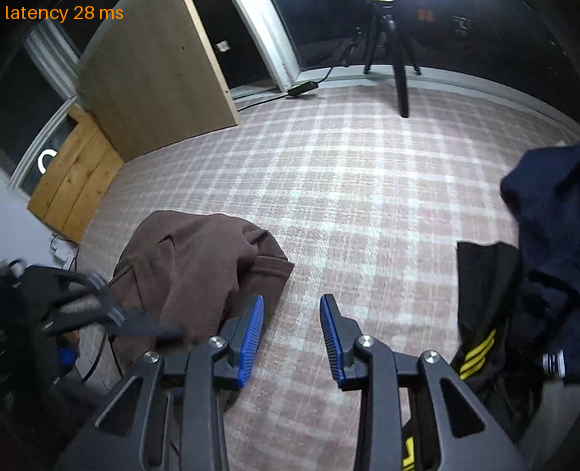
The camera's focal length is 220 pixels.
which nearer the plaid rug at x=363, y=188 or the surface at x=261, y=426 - The surface at x=261, y=426
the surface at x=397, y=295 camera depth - 22.0cm
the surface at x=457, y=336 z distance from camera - 17.3cm
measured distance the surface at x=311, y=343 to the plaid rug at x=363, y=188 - 21.7cm
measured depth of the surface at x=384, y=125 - 34.9cm
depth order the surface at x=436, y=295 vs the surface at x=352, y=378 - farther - The surface at x=436, y=295
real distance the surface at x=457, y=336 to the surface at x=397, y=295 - 9.0cm
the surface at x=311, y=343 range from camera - 22.7cm
